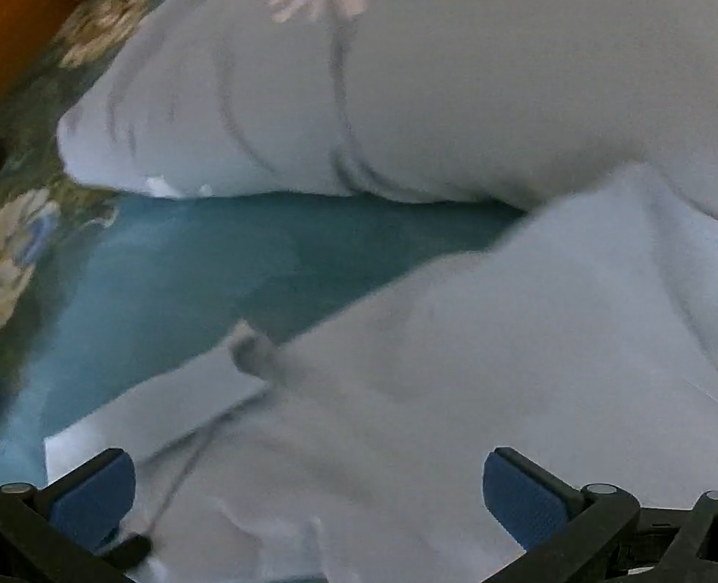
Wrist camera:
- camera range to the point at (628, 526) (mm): 76
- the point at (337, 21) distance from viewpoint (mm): 325
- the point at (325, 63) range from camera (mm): 303
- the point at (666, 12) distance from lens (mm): 240
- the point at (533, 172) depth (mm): 239
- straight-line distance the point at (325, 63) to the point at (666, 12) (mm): 202
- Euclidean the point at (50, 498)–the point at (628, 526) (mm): 102
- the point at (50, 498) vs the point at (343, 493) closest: point at (50, 498)
